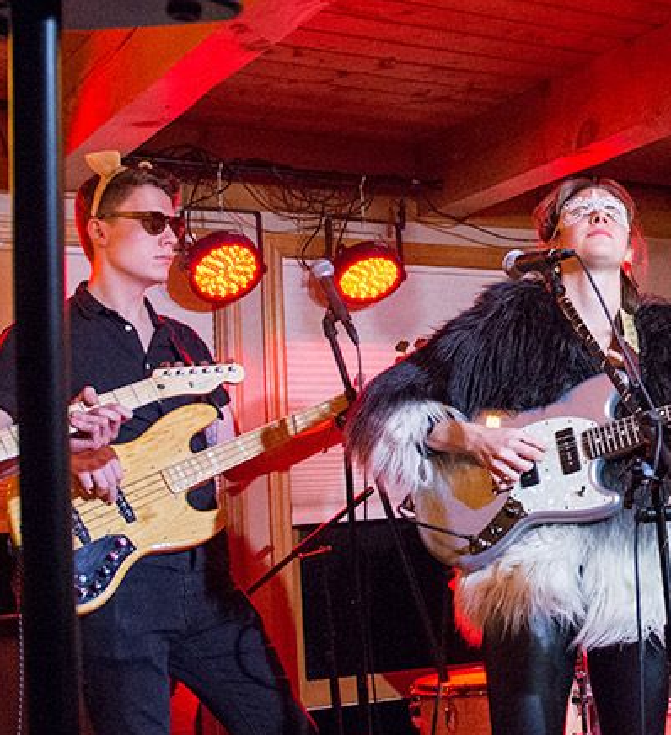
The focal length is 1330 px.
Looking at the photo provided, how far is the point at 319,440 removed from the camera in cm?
366

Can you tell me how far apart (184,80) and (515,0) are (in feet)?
4.12

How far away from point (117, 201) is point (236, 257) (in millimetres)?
1518

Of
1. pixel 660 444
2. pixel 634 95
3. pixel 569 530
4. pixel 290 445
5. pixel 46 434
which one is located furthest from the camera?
pixel 634 95

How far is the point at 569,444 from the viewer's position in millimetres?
3084

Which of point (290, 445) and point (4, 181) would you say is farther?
point (4, 181)

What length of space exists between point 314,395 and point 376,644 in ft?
3.38

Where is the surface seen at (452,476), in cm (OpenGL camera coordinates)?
(28, -26, -320)

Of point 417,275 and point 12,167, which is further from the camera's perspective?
point 417,275

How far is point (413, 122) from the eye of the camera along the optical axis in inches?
220

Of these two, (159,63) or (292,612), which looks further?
(292,612)

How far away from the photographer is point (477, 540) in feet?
10.2

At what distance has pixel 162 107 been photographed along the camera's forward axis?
4.01m

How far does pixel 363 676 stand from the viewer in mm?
3134

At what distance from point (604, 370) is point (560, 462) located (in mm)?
242

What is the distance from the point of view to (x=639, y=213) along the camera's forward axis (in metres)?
6.46

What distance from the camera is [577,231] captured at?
3234mm

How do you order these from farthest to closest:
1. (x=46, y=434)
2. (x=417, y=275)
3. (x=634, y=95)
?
(x=417, y=275) > (x=634, y=95) > (x=46, y=434)

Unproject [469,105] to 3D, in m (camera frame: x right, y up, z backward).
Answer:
(0.55, 1.07, -5.39)

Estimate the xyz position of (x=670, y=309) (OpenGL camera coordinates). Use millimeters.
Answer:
(833, 146, -3304)

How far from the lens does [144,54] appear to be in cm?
390

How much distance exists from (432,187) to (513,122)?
0.57 meters

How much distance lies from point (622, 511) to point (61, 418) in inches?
94.0
